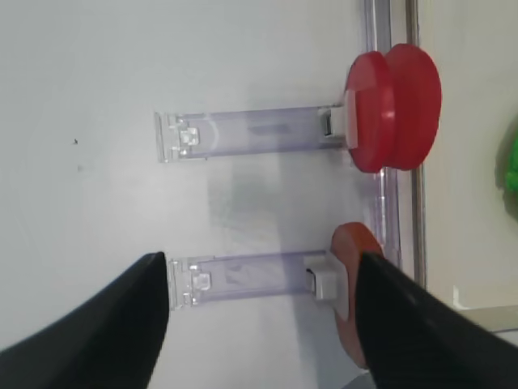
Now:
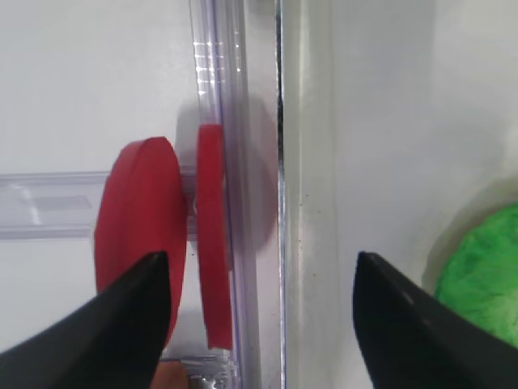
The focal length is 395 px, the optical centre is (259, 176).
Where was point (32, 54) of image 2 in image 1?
[266, 36]
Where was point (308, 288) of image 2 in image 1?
[425, 182]
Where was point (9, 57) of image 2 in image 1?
[252, 38]
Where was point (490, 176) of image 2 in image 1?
out of view
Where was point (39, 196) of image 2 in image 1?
[257, 124]
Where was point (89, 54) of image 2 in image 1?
[298, 35]
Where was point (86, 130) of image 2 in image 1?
[291, 80]
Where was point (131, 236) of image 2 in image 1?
[386, 78]
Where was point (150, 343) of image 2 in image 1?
on the gripper
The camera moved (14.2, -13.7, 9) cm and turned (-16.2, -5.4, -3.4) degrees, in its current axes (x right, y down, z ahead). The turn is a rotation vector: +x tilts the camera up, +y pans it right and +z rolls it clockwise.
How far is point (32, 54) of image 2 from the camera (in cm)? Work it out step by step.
Same point in image 1: (266, 36)
Lens distortion: small
Corrected for the turn = (266, 36) rotated by (16.2, 5.4, 3.4) degrees = (321, -108)
Disparity in x = 321 - 32 = 289 px
Pixels from centre = 321 - 259 = 62 px
Depth = (focal length · move right - pixels from centre · move ahead) / disparity = (395 · 14.2 - 62 · 9) / 289 = (5609 - 558) / 289 = 5051 / 289 = 17.5 cm
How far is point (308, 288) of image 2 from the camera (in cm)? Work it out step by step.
Same point in image 1: (425, 182)
Lens distortion: small
Corrected for the turn = (425, 182) rotated by (16.2, 5.4, 3.4) degrees = (480, 77)
Disparity in y = 77 - 288 = -211 px
Pixels from centre = 77 - 176 = -99 px
Depth = (focal length · move down - pixels from centre · move ahead) / disparity = (395 · (-13.7) - (-99) · 9) / (-211) = (-5411.5 - (-891)) / (-211) = -4520.5 / (-211) = 21.4 cm
